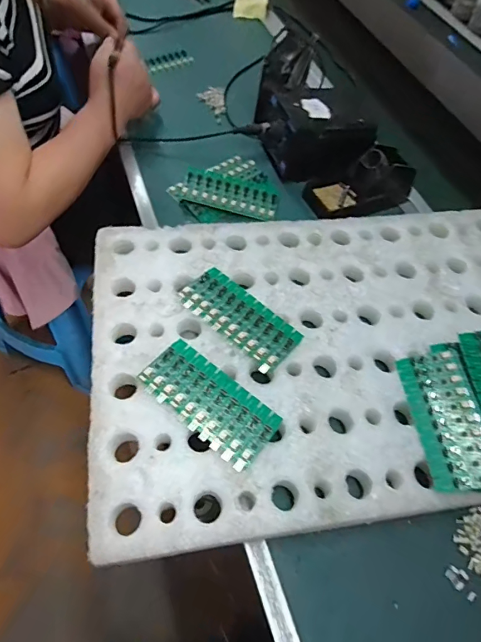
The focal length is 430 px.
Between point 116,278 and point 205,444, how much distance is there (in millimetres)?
219

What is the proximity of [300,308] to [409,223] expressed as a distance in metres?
0.217

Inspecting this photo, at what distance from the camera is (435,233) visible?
0.580m

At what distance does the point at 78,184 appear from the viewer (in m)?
0.603

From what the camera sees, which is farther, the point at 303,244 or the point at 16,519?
the point at 16,519

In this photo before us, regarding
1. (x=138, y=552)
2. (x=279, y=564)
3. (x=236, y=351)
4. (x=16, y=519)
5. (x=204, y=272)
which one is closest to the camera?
(x=138, y=552)

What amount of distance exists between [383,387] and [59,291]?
0.677 meters

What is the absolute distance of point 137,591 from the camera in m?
1.066

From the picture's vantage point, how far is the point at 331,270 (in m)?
0.533

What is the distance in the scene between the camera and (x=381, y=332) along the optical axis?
49.3cm

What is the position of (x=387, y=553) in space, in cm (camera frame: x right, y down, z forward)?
(13.7, 21.7, 39.9)

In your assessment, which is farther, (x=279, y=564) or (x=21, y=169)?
(x=21, y=169)

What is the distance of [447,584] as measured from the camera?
0.386 meters

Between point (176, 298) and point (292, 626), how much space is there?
331 mm

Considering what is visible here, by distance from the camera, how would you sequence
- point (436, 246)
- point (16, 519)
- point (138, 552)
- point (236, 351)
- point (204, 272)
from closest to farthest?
point (138, 552), point (236, 351), point (204, 272), point (436, 246), point (16, 519)

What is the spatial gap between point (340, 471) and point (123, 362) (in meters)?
0.239

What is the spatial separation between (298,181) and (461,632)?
1.856 feet

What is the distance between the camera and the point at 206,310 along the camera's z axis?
473 millimetres

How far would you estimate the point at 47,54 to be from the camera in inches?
25.98

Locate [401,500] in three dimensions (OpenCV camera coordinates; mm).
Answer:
(145, 162, 384)

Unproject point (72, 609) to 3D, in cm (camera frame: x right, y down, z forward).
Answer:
(-40.2, 69.0, 101.8)

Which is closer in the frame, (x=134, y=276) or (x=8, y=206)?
(x=134, y=276)

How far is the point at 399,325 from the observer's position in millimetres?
501
